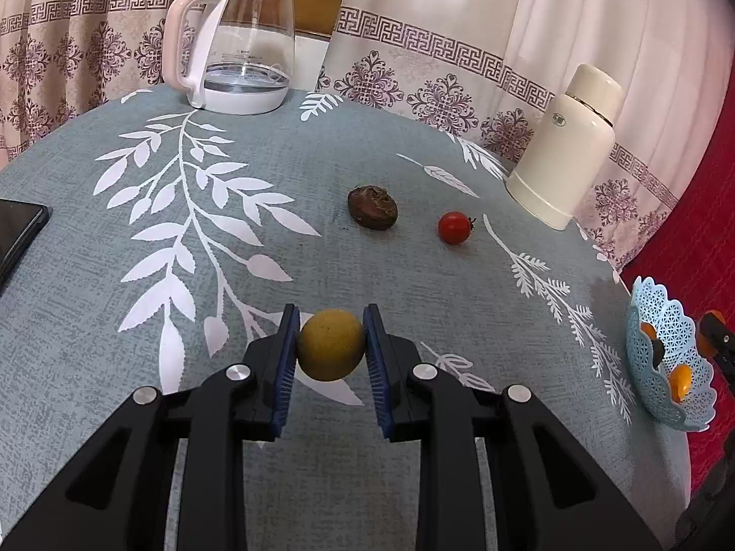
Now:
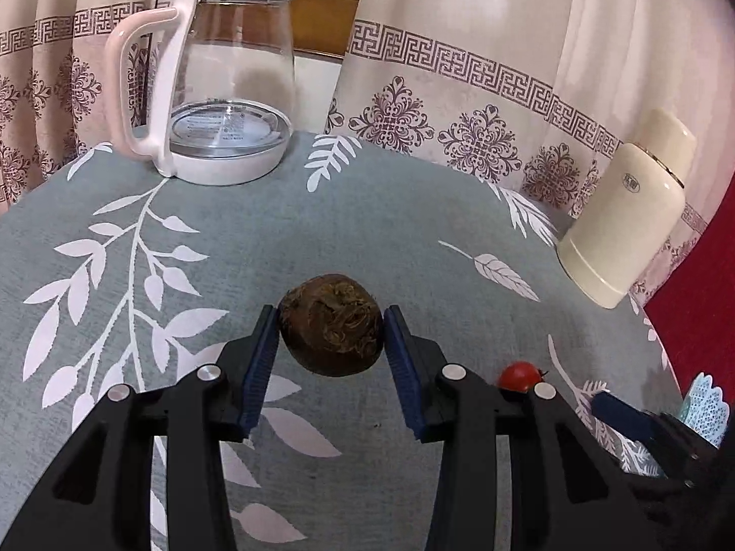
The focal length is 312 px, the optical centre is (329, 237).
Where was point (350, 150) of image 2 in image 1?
[333, 101]
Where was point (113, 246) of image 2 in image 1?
[165, 135]
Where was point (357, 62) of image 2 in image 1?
[341, 38]
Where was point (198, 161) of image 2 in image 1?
[224, 94]
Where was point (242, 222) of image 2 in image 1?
[255, 131]
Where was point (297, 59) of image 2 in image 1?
[296, 37]
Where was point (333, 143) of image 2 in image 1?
[321, 97]
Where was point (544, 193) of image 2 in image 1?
[504, 151]
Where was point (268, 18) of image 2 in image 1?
[277, 3]
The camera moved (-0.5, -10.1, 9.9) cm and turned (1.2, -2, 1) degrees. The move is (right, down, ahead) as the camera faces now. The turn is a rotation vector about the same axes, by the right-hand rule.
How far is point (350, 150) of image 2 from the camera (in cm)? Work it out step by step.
Match in image 1: (333, 101)
Lens distortion: too large to triangulate
Depth by eye ≈ 38.0 cm
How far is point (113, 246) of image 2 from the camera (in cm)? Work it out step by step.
Match in image 1: (165, 135)
Lens distortion: too large to triangulate
Depth by eye ≈ 18.3 cm
